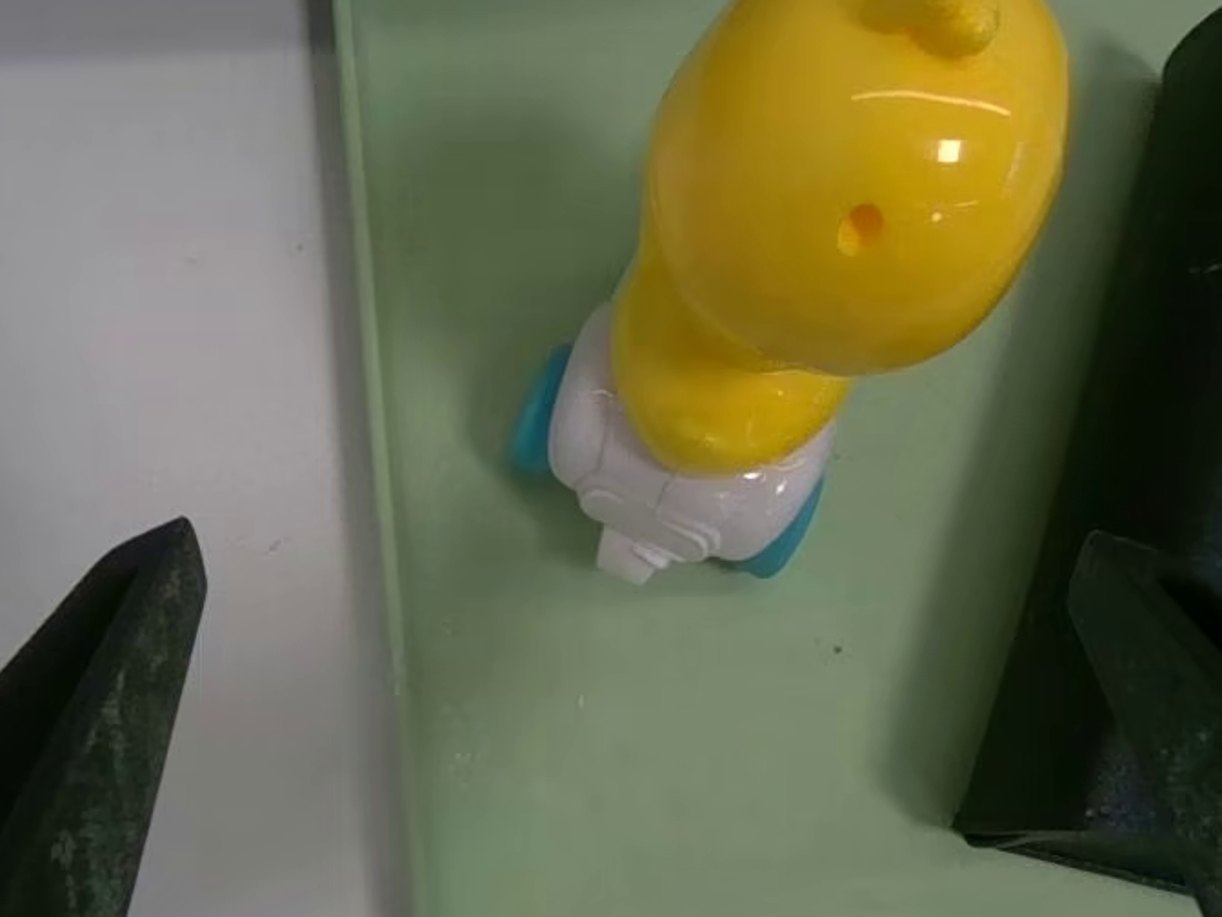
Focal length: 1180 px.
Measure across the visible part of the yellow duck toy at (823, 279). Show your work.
Actual size ~ 4.3 cm
Edges: (649, 153), (929, 356)
Size in pixels = sqrt((929 - 649)**2 + (356 - 153)**2) = 346 px
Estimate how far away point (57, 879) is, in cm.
8.2
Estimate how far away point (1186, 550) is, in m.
0.200
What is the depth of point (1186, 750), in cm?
9.8
